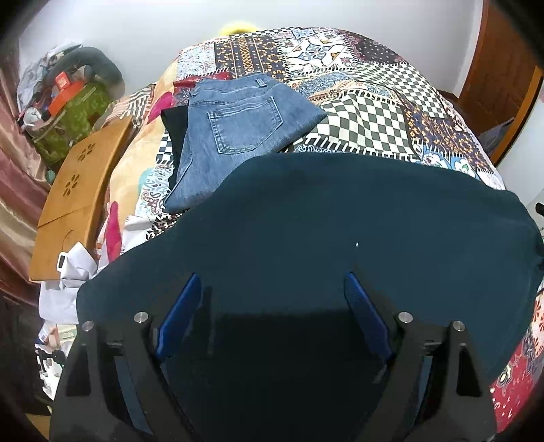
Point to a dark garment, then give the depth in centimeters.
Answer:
[171, 122], 36.7 centimeters

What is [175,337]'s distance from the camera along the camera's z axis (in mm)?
72

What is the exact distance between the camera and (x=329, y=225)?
13.9 cm

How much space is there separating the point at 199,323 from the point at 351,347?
0.319 ft

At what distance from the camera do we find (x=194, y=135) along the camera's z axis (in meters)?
0.301

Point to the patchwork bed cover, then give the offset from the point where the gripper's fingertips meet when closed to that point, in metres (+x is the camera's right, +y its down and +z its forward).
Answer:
(374, 112), offset (0.147, -0.189, 0.120)

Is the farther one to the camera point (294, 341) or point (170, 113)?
point (170, 113)

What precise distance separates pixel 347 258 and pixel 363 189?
0.062m

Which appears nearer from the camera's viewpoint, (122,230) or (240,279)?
(240,279)

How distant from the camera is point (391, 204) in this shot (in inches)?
5.60

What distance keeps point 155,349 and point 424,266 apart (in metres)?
0.156

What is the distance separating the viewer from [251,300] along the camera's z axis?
4.88 inches

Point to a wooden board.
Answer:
(74, 193)

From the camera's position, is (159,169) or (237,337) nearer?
(237,337)

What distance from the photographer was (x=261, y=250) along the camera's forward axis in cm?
14.1

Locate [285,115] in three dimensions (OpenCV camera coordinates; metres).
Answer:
(0.017, -0.147, 0.273)

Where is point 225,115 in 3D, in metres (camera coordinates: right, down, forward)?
(-0.084, -0.180, 0.324)

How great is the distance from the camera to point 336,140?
0.228 metres

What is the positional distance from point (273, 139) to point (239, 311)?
20.9 cm

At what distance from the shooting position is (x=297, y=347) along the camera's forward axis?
0.337 feet
